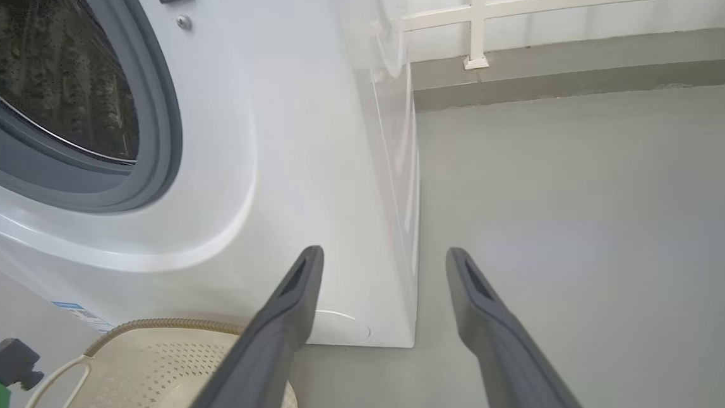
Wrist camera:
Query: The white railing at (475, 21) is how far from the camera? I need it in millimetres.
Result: about 835 mm
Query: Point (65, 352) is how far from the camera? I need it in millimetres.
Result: about 565 mm
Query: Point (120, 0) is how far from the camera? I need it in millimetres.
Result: about 180 mm
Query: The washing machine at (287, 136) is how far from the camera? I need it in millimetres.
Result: about 206 mm
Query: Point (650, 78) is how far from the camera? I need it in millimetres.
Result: about 762 mm
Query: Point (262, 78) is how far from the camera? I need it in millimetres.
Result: about 182 mm
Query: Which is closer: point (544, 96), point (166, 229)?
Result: point (166, 229)
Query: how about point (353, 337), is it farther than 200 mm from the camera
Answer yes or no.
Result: yes
